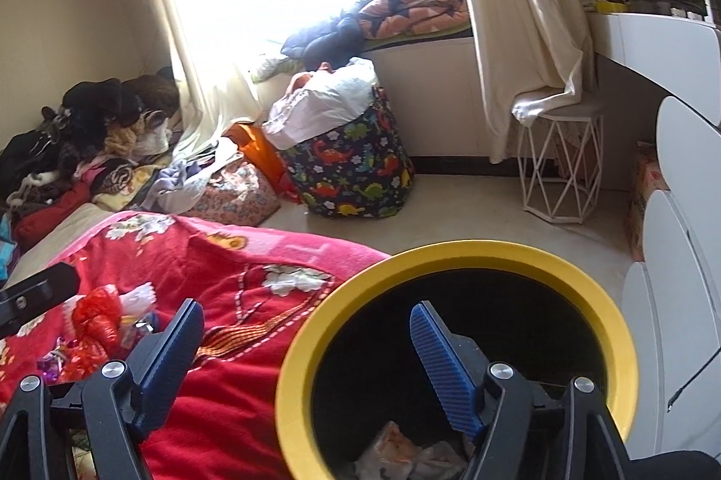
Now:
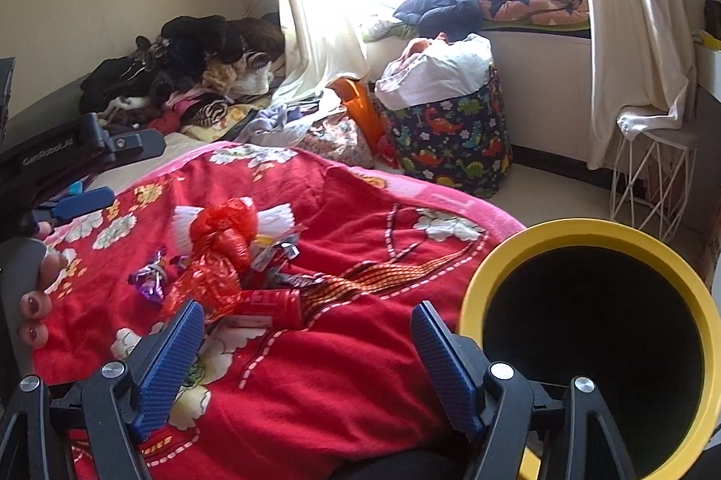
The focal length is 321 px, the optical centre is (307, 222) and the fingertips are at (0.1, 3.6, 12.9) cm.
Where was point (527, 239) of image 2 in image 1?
[365, 281]
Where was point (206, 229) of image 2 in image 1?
[81, 318]
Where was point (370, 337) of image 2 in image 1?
[217, 397]
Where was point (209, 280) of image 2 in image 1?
[85, 362]
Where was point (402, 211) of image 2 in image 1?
[252, 271]
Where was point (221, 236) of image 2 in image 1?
[92, 323]
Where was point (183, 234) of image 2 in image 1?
[73, 320]
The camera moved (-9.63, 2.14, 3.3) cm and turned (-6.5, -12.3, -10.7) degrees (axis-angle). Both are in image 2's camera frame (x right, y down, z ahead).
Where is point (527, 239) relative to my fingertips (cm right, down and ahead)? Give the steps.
In image 1: (365, 281)
Lens distortion: too large to triangulate
Depth by eye ≈ 24.0 cm
Right of the camera ≈ 19.8 cm
Down from the camera ≈ 1.5 cm
From the fingertips = (right, down, depth) − fingertips = (19.8, 1.5, 24.0) − (0.1, 3.6, 12.9) = (19.7, -2.1, 11.1) cm
Would the fingertips close on that exact spot? no
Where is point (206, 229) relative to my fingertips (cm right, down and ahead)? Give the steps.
In image 1: (81, 318)
Lens distortion: too large to triangulate
Depth by eye ≈ 29.0 cm
Right of the camera ≈ -9.5 cm
Down from the camera ≈ 0.7 cm
From the fingertips = (right, down, depth) − fingertips = (-9.5, 0.7, 29.0) − (0.1, 3.6, 12.9) = (-9.6, -2.9, 16.1) cm
Would the fingertips close on that exact spot? no
